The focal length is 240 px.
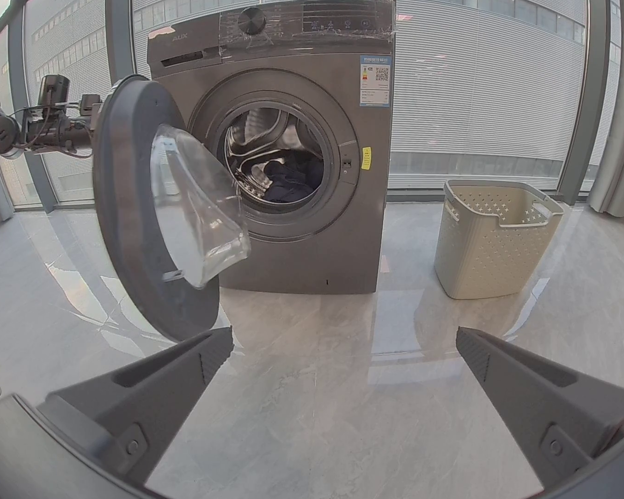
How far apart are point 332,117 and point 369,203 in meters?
0.235

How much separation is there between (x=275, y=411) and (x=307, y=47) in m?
0.833

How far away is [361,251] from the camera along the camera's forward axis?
69.5cm

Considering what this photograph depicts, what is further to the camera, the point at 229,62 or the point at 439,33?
the point at 439,33

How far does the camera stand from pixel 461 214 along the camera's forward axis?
1.959 ft

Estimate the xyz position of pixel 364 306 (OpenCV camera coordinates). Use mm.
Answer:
(170, 193, 790)

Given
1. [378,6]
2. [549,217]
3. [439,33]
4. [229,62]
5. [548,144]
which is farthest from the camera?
[548,144]

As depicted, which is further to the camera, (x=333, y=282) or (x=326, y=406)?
(x=333, y=282)

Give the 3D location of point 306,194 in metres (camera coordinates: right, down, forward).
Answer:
(-0.018, -0.176, 0.752)

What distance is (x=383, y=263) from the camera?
94.8 cm

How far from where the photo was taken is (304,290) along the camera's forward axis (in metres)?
0.827

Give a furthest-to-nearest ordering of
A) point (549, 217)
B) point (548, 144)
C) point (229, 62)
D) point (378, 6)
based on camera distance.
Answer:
point (548, 144), point (549, 217), point (229, 62), point (378, 6)

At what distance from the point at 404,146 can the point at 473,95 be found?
495 mm

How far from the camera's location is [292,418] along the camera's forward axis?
534mm

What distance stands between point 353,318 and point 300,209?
0.386 m

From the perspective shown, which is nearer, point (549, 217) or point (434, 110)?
point (549, 217)

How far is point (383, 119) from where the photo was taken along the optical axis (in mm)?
461

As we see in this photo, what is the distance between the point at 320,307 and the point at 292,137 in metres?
0.582

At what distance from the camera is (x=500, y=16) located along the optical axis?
2.035 ft

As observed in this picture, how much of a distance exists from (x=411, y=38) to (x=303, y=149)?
82.1cm

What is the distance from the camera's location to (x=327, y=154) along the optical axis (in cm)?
53.1

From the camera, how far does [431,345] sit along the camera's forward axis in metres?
0.639

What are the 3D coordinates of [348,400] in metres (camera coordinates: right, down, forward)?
(0.081, 0.382, 0.557)
